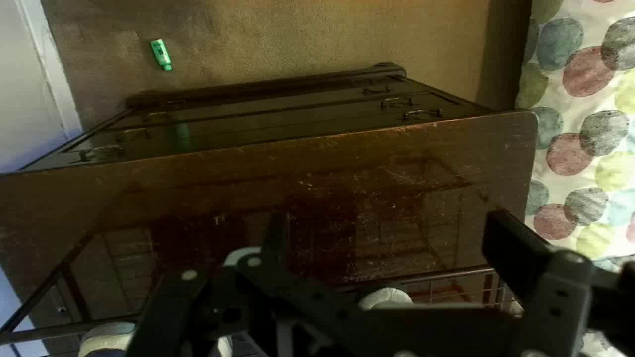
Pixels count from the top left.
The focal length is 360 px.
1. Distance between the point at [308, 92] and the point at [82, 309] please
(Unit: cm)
71.2 cm.
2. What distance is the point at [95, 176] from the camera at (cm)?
54.8 cm.
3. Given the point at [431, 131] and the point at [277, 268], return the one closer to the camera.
The point at [277, 268].
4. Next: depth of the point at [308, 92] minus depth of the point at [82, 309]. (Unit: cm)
36.7 cm.
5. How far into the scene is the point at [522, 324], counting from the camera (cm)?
8.0 cm.
